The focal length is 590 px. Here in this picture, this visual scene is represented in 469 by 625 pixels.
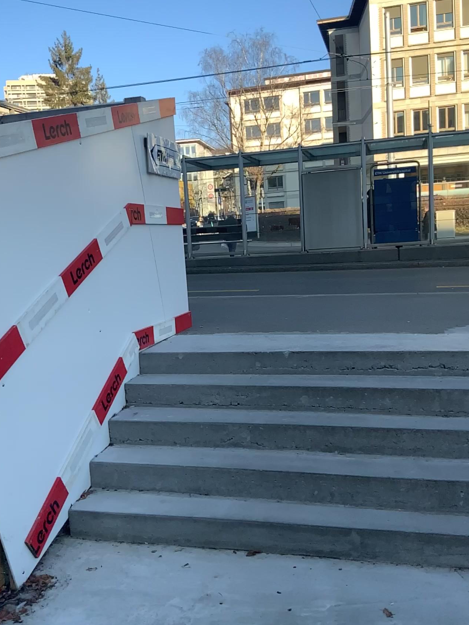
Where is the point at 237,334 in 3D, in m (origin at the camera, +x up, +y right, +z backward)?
(-0.17, 0.03, -4.60)

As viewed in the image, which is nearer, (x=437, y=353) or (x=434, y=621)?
(x=434, y=621)

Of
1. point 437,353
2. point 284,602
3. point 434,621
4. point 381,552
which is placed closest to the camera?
point 434,621

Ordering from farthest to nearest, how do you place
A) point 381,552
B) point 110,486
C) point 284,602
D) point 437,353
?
1. point 437,353
2. point 110,486
3. point 381,552
4. point 284,602

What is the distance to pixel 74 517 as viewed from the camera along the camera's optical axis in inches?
133

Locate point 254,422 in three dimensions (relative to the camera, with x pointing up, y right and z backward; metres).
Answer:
(-0.68, 0.12, -3.66)

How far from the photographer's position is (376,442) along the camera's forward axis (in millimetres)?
3444

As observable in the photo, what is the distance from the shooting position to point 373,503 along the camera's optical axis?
3159 millimetres

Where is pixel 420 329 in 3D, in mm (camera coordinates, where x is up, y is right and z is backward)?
(-120, 1356, -4281)

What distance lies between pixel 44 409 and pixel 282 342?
1766mm

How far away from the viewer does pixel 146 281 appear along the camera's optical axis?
4.81 metres

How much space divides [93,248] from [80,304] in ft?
1.36

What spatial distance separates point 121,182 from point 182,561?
266 cm

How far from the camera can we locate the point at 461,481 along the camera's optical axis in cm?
310

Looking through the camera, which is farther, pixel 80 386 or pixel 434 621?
pixel 80 386

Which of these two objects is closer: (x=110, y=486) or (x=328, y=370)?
(x=110, y=486)

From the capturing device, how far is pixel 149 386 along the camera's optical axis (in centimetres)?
406

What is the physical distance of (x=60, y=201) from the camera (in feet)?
11.3

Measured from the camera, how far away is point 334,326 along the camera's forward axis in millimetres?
4636

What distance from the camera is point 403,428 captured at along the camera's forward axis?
3.41 meters

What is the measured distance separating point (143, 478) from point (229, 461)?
52cm

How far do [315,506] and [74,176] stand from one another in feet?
7.82

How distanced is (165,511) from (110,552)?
348mm
